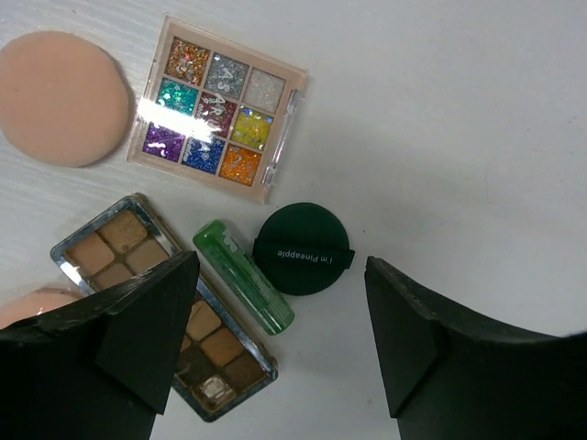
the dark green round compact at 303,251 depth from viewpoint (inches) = 7.6
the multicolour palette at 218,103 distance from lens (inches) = 6.9
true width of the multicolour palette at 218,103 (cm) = 7.1
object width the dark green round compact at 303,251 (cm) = 5.0
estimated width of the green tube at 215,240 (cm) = 1.8
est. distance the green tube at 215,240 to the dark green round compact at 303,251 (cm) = 4.7
